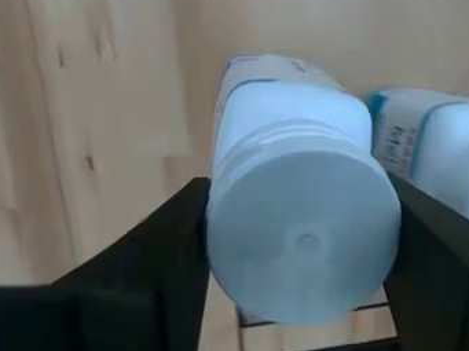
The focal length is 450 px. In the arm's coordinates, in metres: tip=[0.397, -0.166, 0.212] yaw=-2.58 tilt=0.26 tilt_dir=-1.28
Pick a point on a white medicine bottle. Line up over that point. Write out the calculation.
White medicine bottle: pixel (300, 223)
Spot straight below the gripper: (283, 197)
Error right in the image ~ 0.000 m
Error up in the image ~ 0.002 m
Image right, in the arm's axes = (cos(yaw), sin(yaw)) = (cos(-2.58), sin(-2.58)) = (-0.846, -0.533)
Image up, in the arm's axes = (-sin(yaw), cos(yaw)) = (0.533, -0.846)
Move = error right * image right + error up * image up = 0.000 * (-0.846, -0.533) + 0.002 * (0.533, -0.846) = (0.001, -0.002) m
Target = tip + move = (0.397, -0.166) + (0.001, -0.002) = (0.398, -0.168) m
Distance to move = sqrt(0.001**2 + (-0.002)**2) = 0.002 m
Already lined up (within 0.02 m)? 0.002 < 0.02, so yes
